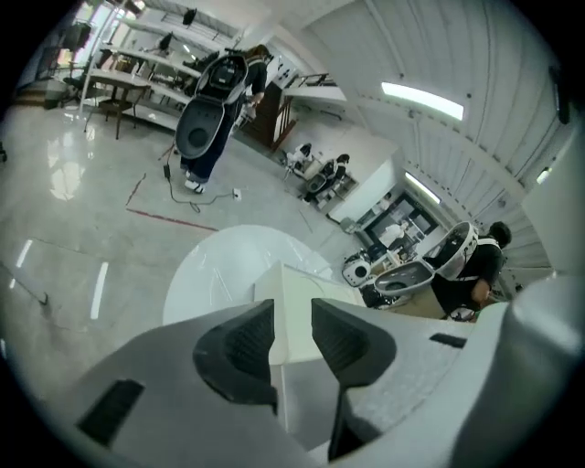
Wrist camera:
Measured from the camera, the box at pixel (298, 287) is 8 inches away.
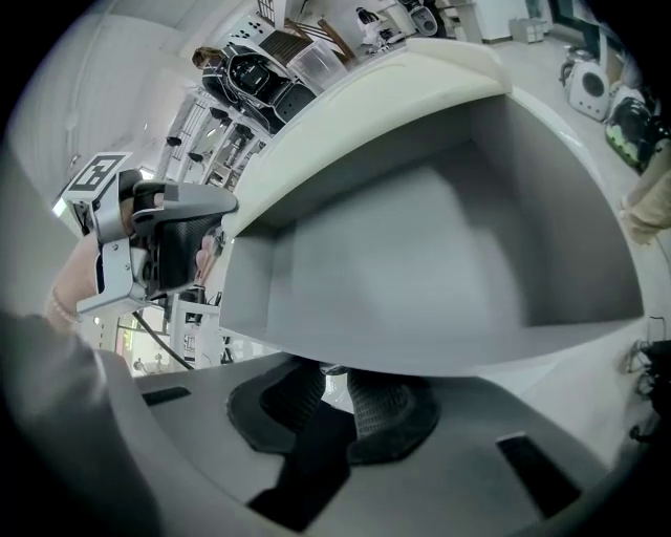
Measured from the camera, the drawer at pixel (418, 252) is 4 inches away.
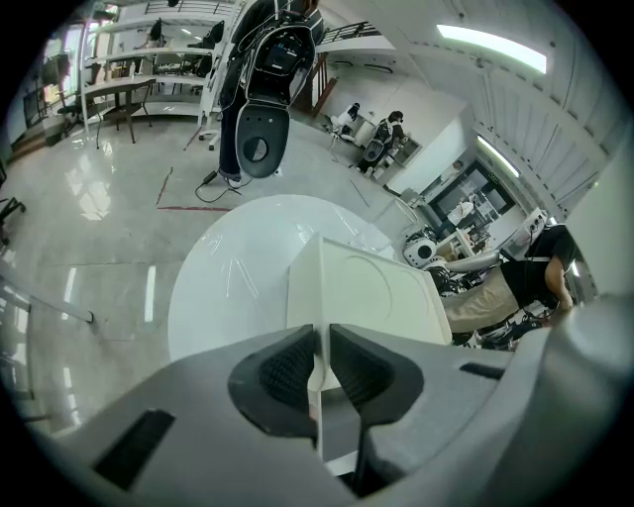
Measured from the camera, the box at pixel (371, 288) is 6 inches away.
